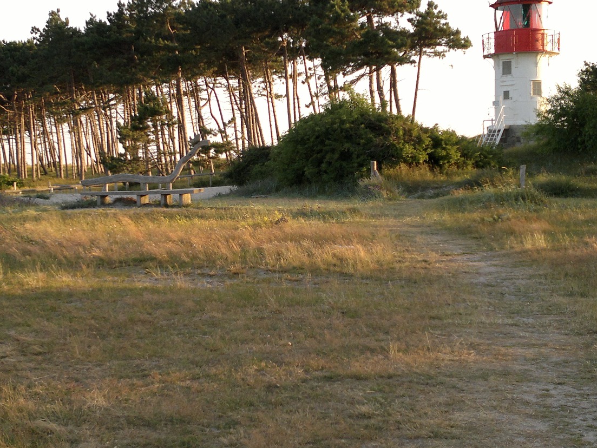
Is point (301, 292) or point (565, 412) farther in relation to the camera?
point (301, 292)

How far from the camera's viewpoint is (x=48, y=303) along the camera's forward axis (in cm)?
845

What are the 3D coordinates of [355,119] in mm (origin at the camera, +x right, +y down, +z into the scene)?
(2411, -4383, 28860)

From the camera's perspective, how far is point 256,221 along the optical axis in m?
15.5

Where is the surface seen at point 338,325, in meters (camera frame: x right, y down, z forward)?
(0.42, 1.07, 7.23)

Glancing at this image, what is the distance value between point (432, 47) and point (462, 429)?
3631cm

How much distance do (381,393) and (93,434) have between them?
2146 mm

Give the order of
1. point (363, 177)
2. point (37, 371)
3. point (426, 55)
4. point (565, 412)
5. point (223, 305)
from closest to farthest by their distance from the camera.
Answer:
point (565, 412) < point (37, 371) < point (223, 305) < point (363, 177) < point (426, 55)

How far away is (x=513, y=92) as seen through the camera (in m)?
39.9

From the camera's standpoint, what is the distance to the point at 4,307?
8.36 meters

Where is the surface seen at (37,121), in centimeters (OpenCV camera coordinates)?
(-2892, -1135, 7498)

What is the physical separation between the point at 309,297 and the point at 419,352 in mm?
2499

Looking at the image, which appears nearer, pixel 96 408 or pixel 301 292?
pixel 96 408

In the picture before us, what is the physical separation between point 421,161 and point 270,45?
1688 centimetres

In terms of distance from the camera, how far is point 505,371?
5.76 m

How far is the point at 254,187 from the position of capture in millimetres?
31835

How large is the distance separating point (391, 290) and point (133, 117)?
3756cm

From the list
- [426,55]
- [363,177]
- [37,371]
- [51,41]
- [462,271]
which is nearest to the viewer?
[37,371]

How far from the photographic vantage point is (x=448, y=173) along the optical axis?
28092 mm

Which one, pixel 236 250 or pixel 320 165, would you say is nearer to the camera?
pixel 236 250

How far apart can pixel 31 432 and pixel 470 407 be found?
311 cm

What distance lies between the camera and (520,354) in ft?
20.5

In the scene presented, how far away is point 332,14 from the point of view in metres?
35.0
